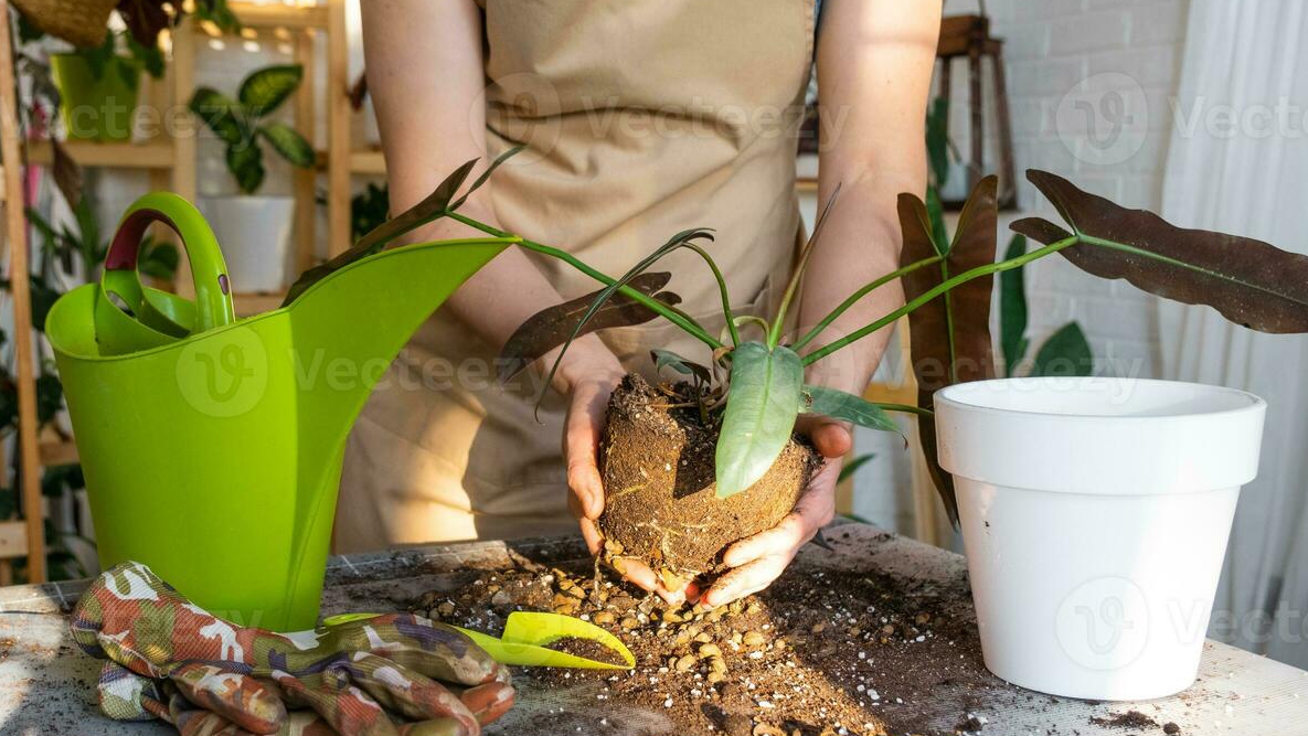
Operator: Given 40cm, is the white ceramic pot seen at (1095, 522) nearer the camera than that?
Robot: no
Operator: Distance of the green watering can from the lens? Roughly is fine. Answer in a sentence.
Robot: It's about 106cm away.
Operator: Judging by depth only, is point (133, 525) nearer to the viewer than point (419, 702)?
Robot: no
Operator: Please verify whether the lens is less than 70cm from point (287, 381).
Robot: no
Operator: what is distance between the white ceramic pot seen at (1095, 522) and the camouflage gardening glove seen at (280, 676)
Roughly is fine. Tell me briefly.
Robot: Just about 43cm.
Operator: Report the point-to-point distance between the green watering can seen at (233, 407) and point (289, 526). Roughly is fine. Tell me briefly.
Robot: About 9cm, straight-line.
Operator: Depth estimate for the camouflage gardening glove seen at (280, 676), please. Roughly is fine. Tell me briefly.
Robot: About 97cm from the camera.
